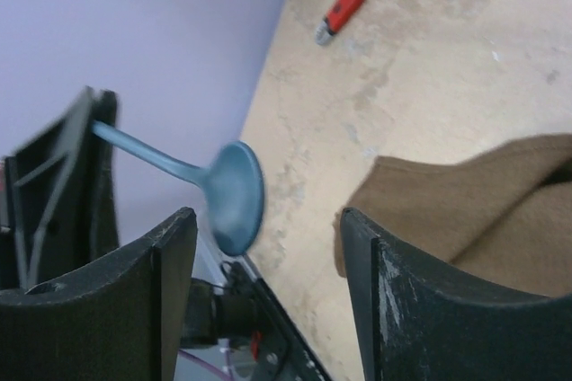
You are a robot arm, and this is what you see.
Input: How far do the fingertips need to slide left or right to match up with the brown napkin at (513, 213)? Answer in a sentence.
Output: To line the gripper up with the brown napkin, it needs to move 17.1 centimetres right.
Input: Need depth of the brown napkin from the camera. Answer in a sentence.
Output: The scene depth at the brown napkin is 27.3 centimetres.
